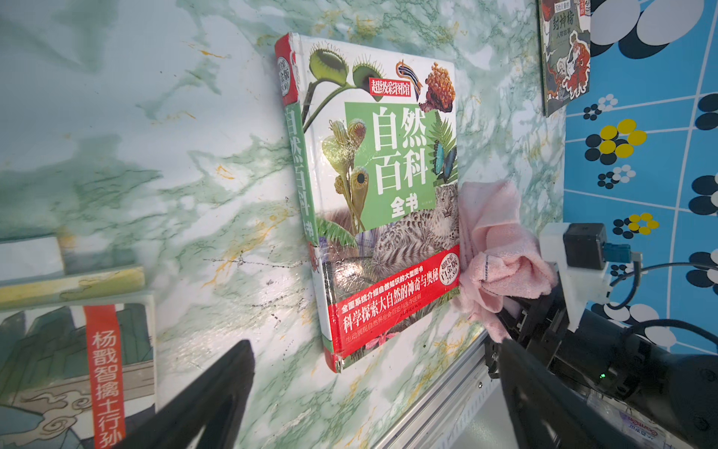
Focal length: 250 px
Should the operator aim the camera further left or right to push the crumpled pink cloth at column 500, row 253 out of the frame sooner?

left

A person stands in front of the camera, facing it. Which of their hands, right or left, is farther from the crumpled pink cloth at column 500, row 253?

right

